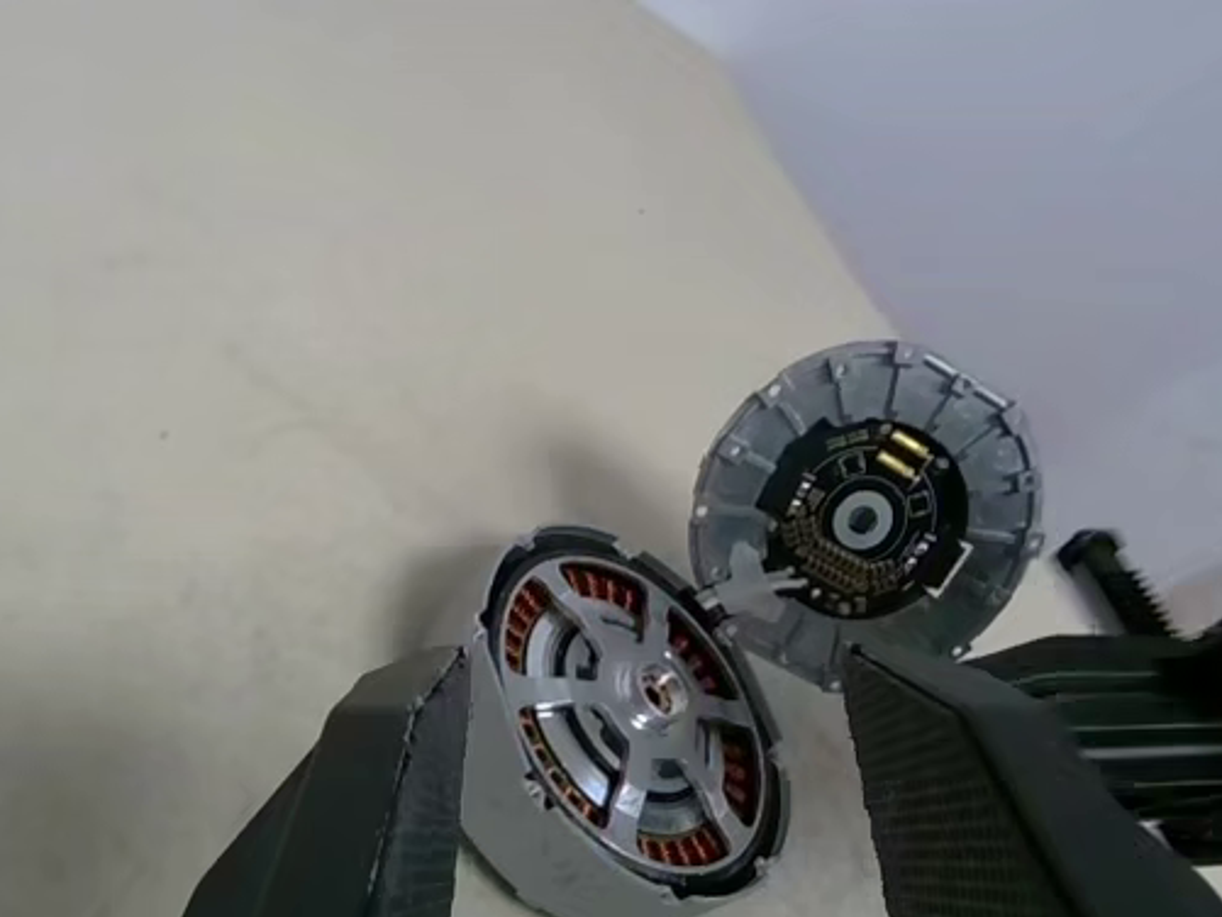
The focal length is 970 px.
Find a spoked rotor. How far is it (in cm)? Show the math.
Location: (640, 710)
Opposite edges: (558, 554), (709, 876)
Apparent size = sqrt((709 - 558)**2 + (876 - 554)**2) = 356 px
Actual size ~ 7.6 cm
Distance = focal length * actual size / apparent size = 970 * 7.6 / 356 = 20.7 cm
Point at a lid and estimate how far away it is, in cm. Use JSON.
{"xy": [869, 498], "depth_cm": 23.1}
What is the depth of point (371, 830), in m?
0.069
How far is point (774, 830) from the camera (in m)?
0.210
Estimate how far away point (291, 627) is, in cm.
18.8
